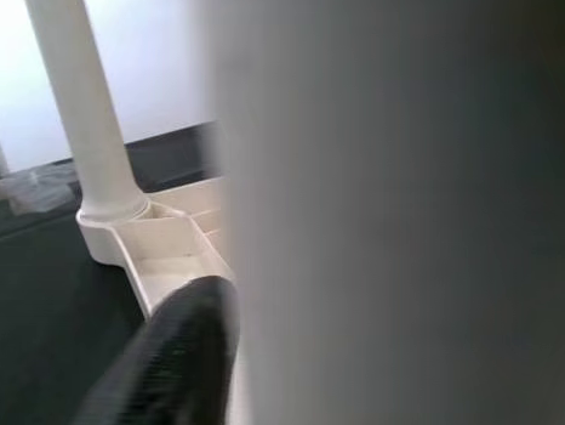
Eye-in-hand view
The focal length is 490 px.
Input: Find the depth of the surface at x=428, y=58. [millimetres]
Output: 99
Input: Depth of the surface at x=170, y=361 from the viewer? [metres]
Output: 0.066
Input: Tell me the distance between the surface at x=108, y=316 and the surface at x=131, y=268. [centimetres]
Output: 3.7
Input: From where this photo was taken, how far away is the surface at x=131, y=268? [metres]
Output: 0.352
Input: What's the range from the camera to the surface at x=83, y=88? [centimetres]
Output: 37.0
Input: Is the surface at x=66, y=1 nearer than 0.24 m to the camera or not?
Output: No
